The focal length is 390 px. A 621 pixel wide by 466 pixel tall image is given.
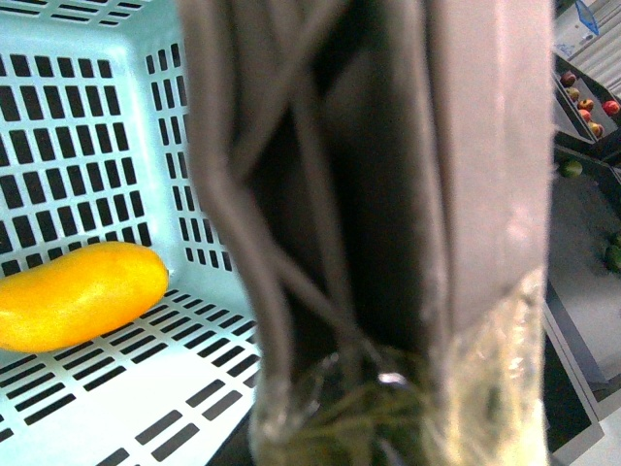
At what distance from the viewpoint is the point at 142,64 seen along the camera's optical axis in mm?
288

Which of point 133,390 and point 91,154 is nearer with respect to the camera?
point 133,390

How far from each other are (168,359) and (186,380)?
0.023m

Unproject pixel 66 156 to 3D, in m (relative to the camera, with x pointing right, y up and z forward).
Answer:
(-0.177, 0.050, 0.277)

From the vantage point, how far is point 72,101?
10.79 inches

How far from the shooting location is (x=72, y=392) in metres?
0.219

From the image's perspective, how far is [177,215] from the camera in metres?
0.318

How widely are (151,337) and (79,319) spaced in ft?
0.155

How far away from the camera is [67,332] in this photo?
23.6cm

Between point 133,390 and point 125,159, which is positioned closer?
point 133,390

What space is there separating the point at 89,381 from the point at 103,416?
0.031 m

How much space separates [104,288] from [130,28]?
0.593 ft

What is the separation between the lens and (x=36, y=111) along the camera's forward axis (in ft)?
0.858

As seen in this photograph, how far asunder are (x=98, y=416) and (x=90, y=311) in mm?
66

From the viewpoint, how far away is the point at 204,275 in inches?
12.48

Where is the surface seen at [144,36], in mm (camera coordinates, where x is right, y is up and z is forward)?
(-120, 135, 275)

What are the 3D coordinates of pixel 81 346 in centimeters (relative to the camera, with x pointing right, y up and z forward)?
(-15.6, -8.0, 25.7)

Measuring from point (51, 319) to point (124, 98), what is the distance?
0.548 feet

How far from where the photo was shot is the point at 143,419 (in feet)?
0.674

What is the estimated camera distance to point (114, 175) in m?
0.299
